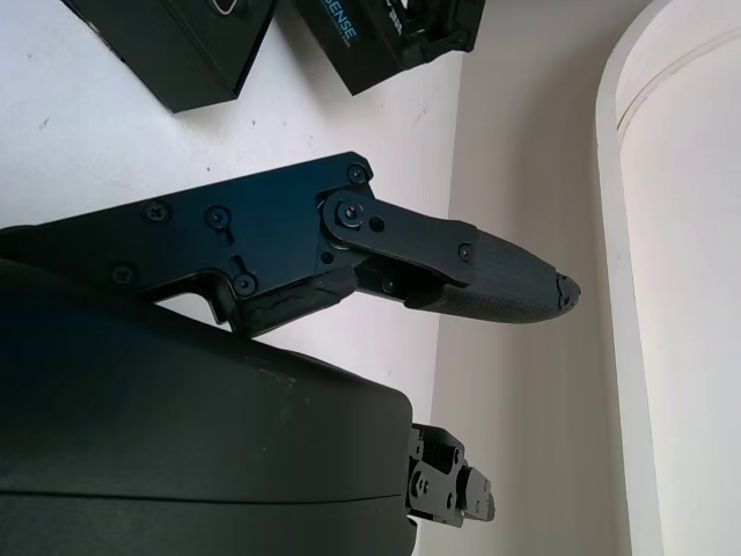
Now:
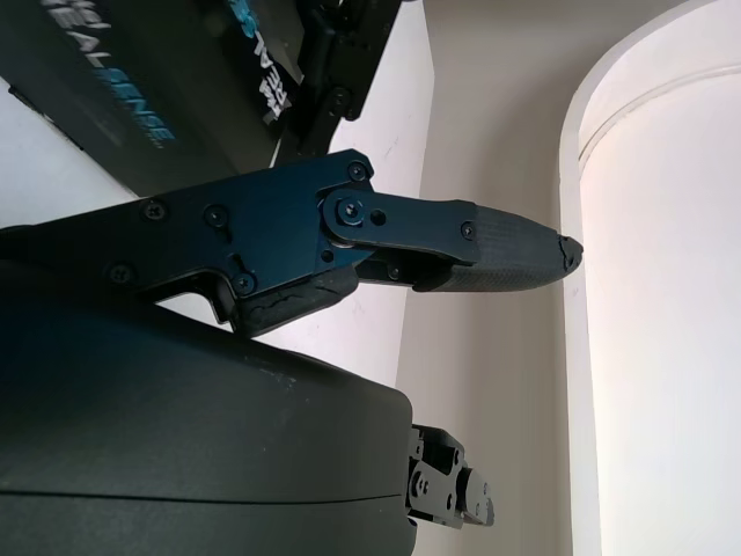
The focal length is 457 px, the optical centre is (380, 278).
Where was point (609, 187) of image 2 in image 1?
[652, 152]
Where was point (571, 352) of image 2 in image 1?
[615, 313]
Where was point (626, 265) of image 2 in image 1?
[673, 230]
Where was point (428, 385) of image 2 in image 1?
[468, 356]
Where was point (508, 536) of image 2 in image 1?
[555, 504]
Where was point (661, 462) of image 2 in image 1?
[720, 430]
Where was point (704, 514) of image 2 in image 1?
out of view
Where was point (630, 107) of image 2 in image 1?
[672, 69]
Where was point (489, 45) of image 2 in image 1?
[519, 21]
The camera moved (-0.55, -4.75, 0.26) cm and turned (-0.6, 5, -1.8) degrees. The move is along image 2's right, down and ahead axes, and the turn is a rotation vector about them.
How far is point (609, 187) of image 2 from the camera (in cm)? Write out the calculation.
Same point in image 1: (652, 152)
Lens distortion: small
With the camera's turn undone = (652, 152) rotated by (0.6, -5, 1.8) degrees = (605, 160)
Parallax in y = 160 - 187 = -27 px
Pixels from centre = 160 - 278 = -118 px
Depth = (focal length * move down - pixels from centre * move ahead) / parallax = (457 * (-4.75) - (-118) * 0.26) / (-27) = (-2170.75 - (-30.68)) / (-27) = -2140.07 / (-27) = 79.3 cm
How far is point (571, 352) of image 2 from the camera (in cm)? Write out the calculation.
Same point in image 1: (615, 313)
Lens distortion: small
With the camera's turn undone = (615, 313) rotated by (0.6, -5, 1.8) degrees = (565, 313)
Parallax in y = 313 - 352 = -39 px
Pixels from centre = 313 - 278 = 35 px
Depth = (focal length * move down - pixels from centre * move ahead) / parallax = (457 * (-4.75) - 35 * 0.26) / (-39) = (-2170.75 - 9.1) / (-39) = -2179.85 / (-39) = 55.9 cm
